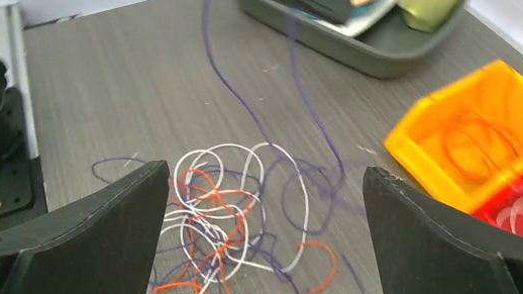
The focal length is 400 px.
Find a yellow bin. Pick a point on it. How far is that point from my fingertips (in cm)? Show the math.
Where the fingertips would meet: at (263, 176), depth ~ 14.9 cm
Yellow bin: at (479, 131), depth ~ 51.1 cm
Forward = object depth - fingertip depth = 51.1 - 14.9 = 36.2 cm
Right of the fingertips ~ 27.3 cm
Down from the fingertips ~ -1.4 cm
Total distance = sqrt(forward**2 + right**2 + down**2) = sqrt(36.2**2 + 27.3**2 + (-1.4)**2) = 45.4 cm
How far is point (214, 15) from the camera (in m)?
0.659
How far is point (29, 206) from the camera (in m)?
0.433
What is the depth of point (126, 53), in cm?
59.9
